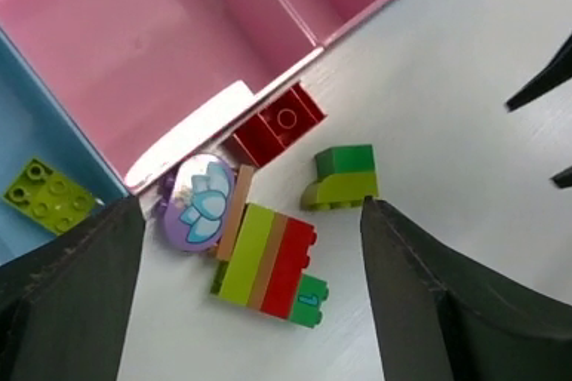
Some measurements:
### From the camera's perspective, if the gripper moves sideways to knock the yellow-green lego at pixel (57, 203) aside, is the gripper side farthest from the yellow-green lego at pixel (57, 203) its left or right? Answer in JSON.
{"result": "right"}

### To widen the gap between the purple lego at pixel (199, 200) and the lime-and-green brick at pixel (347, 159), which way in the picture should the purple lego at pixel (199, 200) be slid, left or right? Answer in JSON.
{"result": "left"}

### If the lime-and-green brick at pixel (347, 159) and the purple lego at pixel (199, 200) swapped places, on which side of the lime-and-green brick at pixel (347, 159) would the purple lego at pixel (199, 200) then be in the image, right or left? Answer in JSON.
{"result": "right"}

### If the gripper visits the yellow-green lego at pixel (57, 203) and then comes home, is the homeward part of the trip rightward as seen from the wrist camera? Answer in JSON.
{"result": "yes"}

